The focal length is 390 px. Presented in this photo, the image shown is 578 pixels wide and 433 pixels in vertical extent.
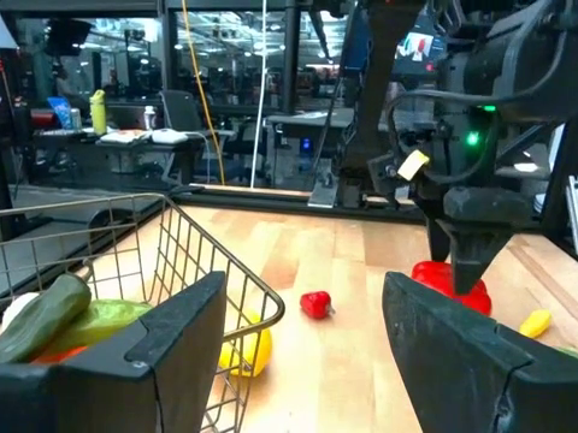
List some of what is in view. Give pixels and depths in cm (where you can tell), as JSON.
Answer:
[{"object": "pepper", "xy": [442, 279], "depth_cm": 35.8}, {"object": "basket", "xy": [186, 260]}]

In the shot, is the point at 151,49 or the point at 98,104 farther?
the point at 151,49

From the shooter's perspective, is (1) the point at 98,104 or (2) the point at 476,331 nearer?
(2) the point at 476,331

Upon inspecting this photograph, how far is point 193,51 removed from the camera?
3257mm

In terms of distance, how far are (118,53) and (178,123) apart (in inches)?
53.34

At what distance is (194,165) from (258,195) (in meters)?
1.46

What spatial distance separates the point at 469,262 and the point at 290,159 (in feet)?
3.12

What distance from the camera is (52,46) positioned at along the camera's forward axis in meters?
3.24

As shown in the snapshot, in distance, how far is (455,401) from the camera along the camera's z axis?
0.07 metres

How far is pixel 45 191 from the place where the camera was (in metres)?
3.39

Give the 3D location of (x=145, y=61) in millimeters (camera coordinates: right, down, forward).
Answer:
(-1258, -1351, 3350)

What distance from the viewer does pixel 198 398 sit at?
0.08 meters

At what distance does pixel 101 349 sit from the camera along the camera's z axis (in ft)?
0.20

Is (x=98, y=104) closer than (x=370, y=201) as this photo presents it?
No

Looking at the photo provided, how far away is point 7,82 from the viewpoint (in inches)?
74.24

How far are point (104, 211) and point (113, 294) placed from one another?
0.23 m

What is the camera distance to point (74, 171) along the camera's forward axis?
342.3 centimetres

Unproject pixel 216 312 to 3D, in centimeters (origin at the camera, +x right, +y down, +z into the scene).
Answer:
(-1.7, 2.2, 9.0)
